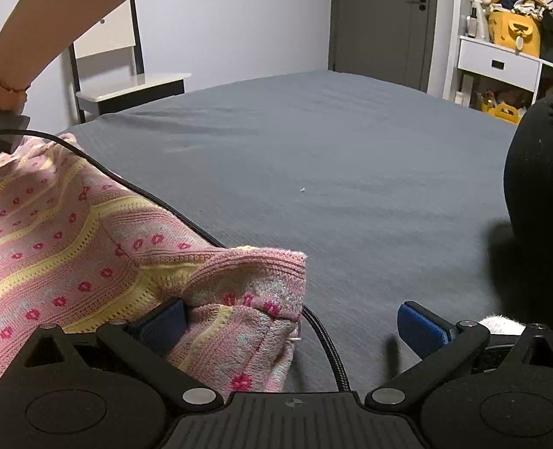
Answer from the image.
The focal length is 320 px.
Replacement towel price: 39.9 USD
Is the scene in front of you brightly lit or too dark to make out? Brightly lit
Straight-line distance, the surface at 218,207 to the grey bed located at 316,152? 6.0 in
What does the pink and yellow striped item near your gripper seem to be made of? It seems to be made of soft woven fabric, like a terry towel.
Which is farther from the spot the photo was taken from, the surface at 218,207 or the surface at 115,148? The surface at 115,148
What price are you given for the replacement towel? 39.9 USD
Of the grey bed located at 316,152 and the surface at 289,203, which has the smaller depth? The surface at 289,203
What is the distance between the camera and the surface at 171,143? 15.0 in
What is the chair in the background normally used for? It is normally used for sitting on.
